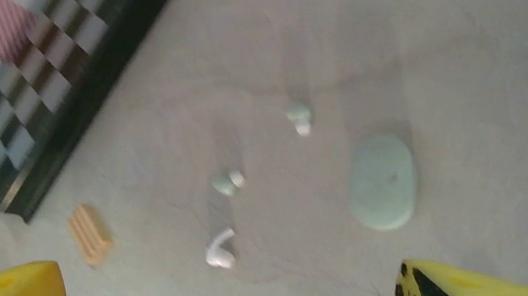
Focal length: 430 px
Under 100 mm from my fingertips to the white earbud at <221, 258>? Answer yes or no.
No

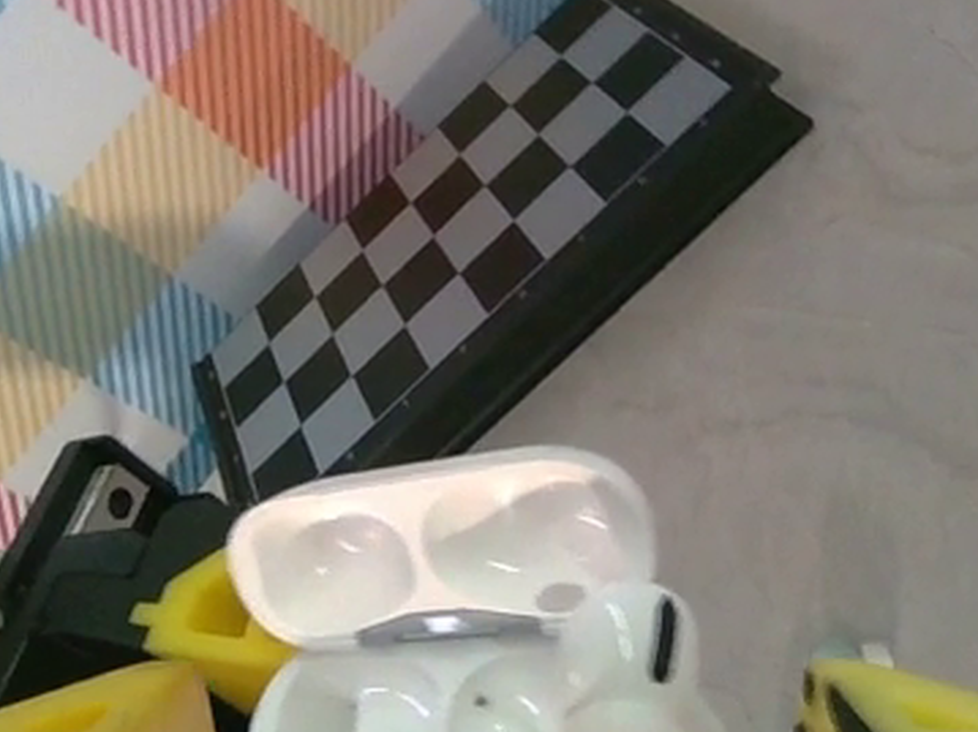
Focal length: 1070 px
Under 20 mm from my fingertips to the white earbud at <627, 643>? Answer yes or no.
No

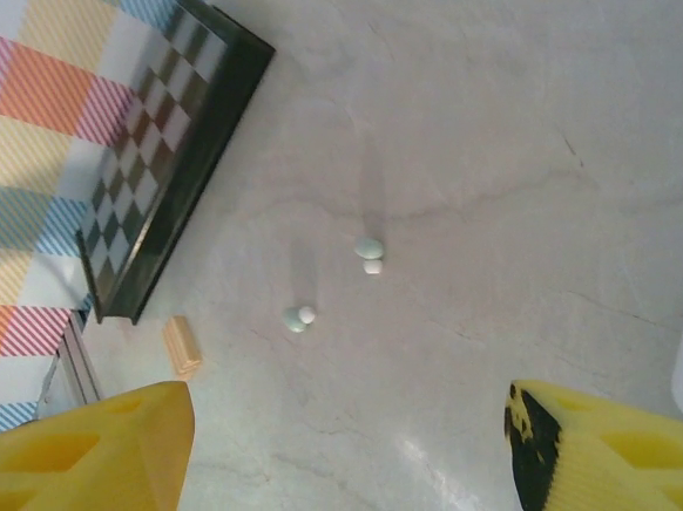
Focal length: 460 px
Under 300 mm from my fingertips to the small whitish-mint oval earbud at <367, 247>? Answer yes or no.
Yes

